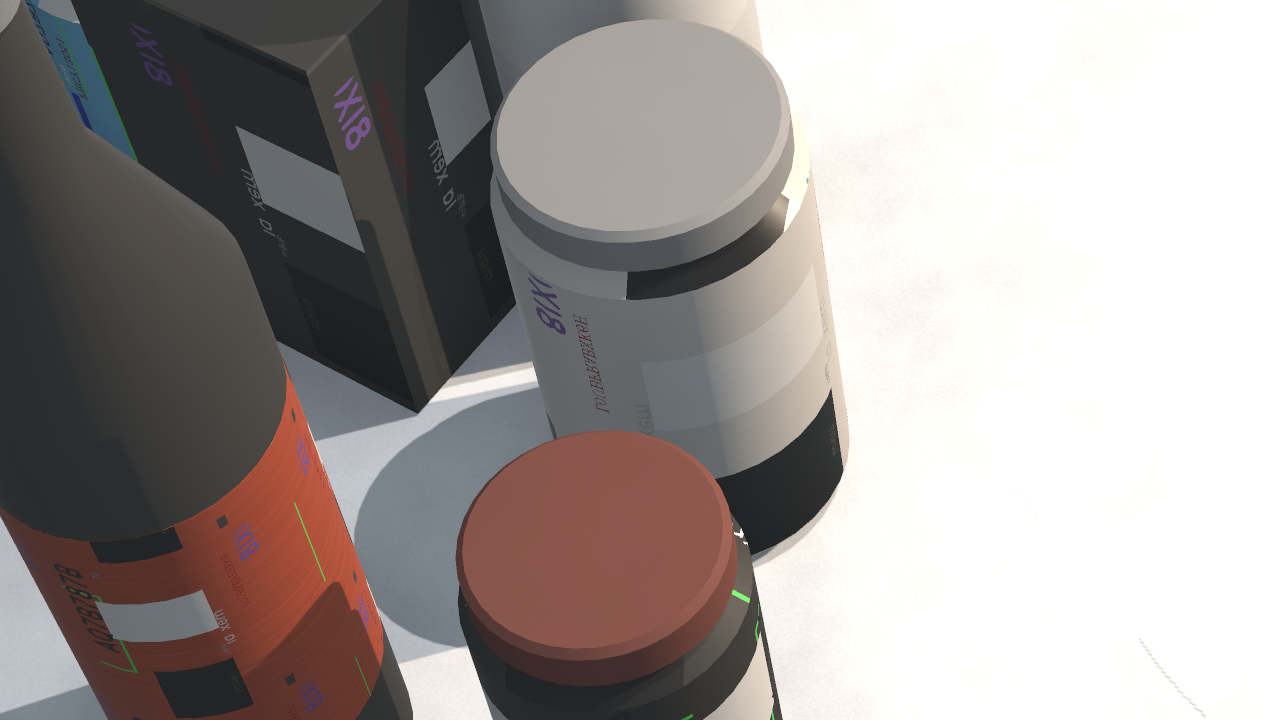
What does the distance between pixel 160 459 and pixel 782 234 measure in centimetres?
17.3

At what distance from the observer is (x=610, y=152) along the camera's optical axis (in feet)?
2.439

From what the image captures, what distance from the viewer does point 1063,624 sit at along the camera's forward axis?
0.807 meters

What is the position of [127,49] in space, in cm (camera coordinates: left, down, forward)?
(14.3, -8.6, 82.7)

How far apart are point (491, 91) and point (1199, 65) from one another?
0.221 m

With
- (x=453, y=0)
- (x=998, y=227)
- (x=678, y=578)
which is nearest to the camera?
(x=678, y=578)

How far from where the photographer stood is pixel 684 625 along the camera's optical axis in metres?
0.685

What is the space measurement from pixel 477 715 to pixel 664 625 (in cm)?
14.7

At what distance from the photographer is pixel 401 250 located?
2.760ft

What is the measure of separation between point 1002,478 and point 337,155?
20.8 cm

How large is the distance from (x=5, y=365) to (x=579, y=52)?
19.0 centimetres

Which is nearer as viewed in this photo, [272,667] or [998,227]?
[272,667]

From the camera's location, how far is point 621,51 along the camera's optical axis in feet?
2.510

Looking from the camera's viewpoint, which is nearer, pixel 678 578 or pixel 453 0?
pixel 678 578

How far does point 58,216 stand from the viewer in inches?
24.76

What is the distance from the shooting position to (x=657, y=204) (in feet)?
2.396

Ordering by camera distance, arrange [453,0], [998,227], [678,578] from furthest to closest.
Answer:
1. [998,227]
2. [453,0]
3. [678,578]

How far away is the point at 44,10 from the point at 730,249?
0.898 feet

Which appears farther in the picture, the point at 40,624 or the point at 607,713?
the point at 40,624

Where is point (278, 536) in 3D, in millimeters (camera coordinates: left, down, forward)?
(86, 42, 708)

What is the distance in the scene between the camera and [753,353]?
766 millimetres

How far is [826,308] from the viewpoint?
794 millimetres

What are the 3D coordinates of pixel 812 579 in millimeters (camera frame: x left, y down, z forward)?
(-48, 61, 828)
